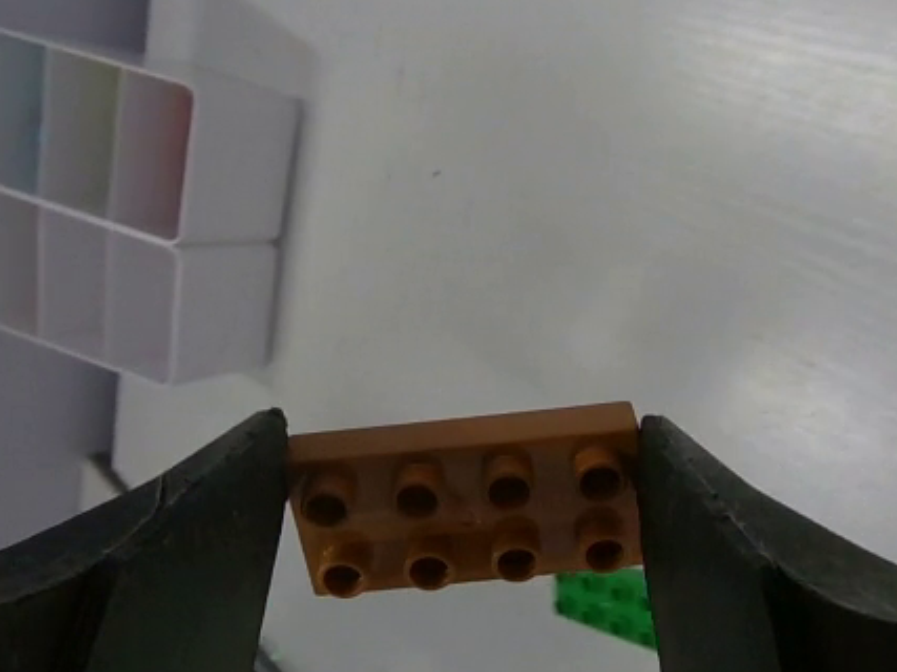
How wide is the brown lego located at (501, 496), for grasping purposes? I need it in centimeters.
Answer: 3.0 cm
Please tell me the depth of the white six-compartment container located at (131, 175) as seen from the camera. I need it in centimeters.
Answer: 49.3 cm
